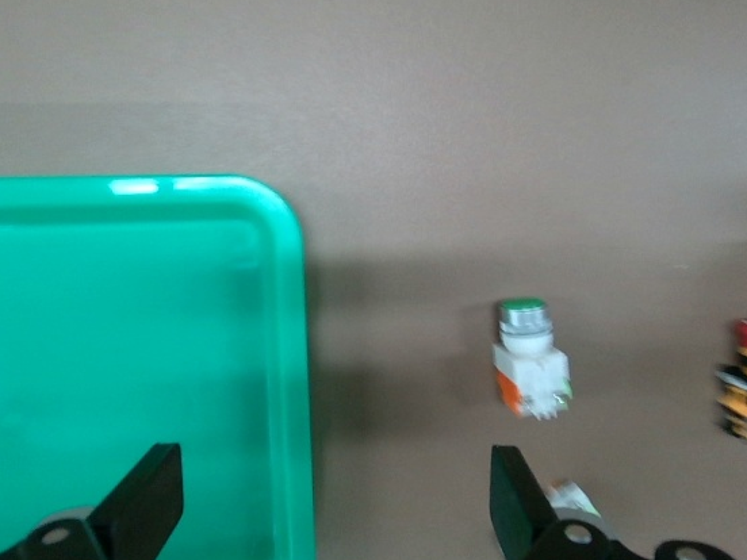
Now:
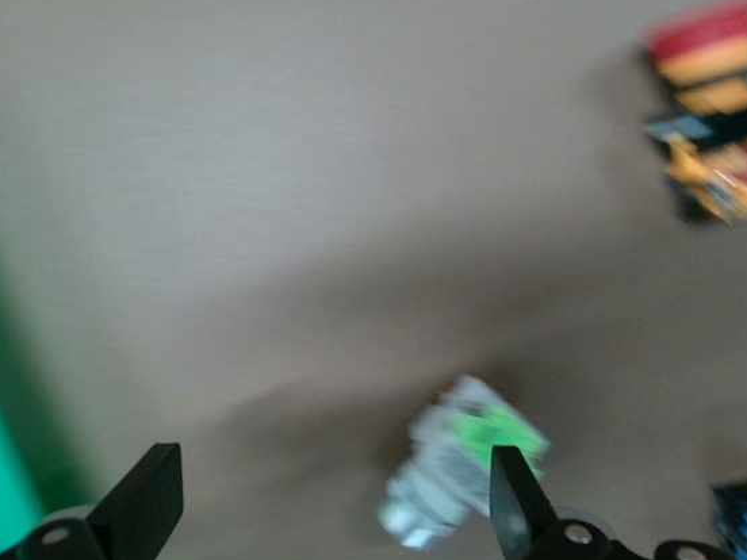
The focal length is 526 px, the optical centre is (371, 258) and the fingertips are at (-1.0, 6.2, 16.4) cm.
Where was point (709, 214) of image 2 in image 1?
[742, 435]
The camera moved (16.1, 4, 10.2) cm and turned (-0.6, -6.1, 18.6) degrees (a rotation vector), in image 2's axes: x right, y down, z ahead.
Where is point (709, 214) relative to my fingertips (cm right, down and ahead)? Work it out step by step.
In image 1: (742, 435)
Lens distortion: small
Corrected for the turn = (742, 435) rotated by (0.6, 6.1, -18.6) degrees = (873, 297)
Shift in x = 873 − 709 = 164 px
Pixels from centre = 873 − 371 = 502 px
Depth = (focal length × move right − pixels from centre × move ahead) / shift = (526 × 16.1 − 502 × 10.2) / 164 = (8468.6 − 5120.4) / 164 = 3348.2 / 164 = 20.4 cm
Right of the camera ≈ 13.3 cm
Down from the camera ≈ -1.7 cm
From the fingertips = (right, down, depth) − fingertips = (13.3, -1.7, 20.4) − (-1.0, 6.2, 16.4) = (14.3, -7.9, 4.0) cm
Between the fingers? no
